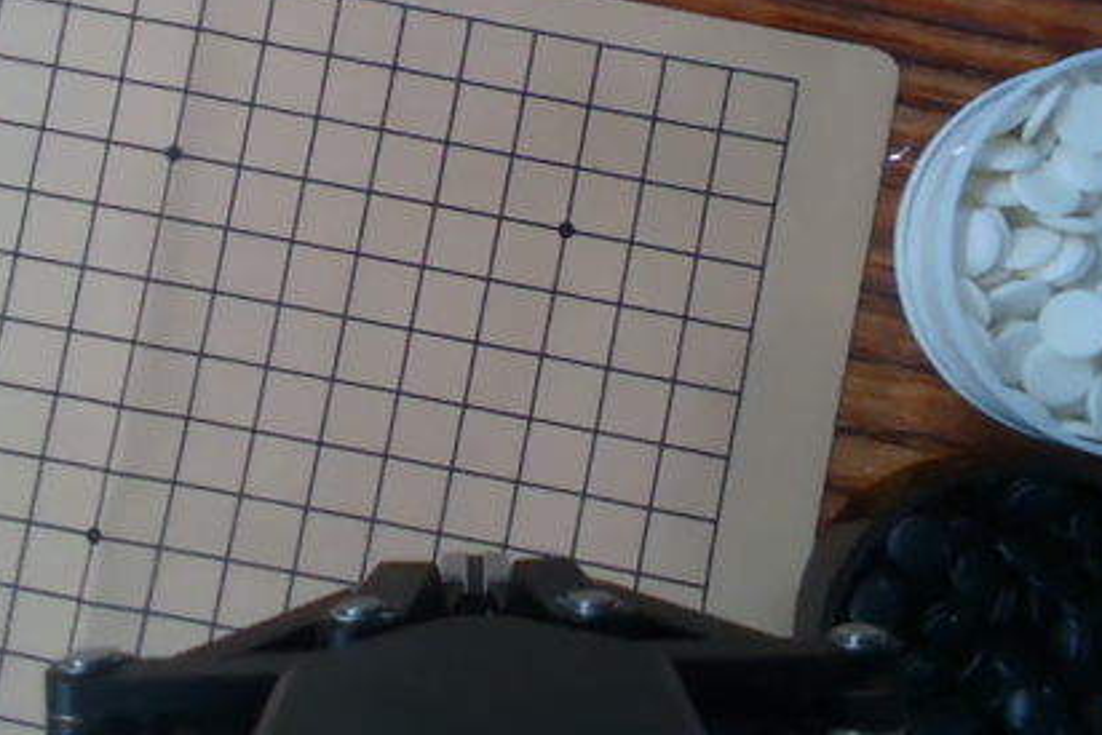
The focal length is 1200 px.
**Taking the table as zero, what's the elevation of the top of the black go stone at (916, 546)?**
44 mm.

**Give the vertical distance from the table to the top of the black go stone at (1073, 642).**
36 mm.

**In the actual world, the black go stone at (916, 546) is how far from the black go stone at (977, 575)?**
22 mm.

